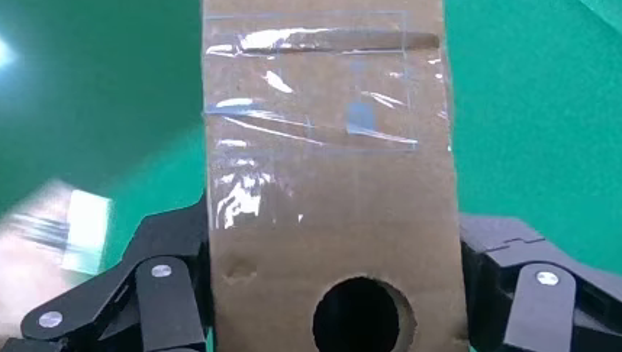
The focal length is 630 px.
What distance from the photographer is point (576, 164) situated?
0.52 meters

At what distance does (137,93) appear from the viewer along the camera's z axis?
1.803ft

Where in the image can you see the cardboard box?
(328,187)

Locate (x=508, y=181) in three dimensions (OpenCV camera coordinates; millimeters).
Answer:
(157, 5, 517)

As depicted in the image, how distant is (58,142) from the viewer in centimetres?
52.8

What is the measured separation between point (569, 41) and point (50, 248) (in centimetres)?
47.5

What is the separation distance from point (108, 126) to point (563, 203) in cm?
38.0

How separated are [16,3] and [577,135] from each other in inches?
20.30

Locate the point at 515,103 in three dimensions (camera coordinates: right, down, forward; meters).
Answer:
(0.171, -0.061, 0.545)

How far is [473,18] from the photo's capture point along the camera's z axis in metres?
0.58

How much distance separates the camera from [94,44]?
56.5 centimetres

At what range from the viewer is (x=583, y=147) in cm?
53.1

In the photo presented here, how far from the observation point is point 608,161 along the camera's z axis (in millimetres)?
526

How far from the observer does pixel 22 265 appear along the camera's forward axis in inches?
18.97

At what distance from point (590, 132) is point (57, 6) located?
1.597 feet
